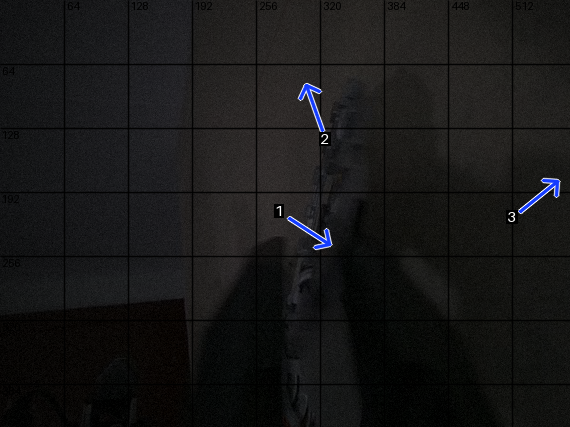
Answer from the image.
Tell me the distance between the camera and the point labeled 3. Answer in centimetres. 6.9cm
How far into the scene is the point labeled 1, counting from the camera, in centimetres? 8.6cm
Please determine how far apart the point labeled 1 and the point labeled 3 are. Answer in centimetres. 4.5cm
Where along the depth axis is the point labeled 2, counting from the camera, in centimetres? 17.3cm
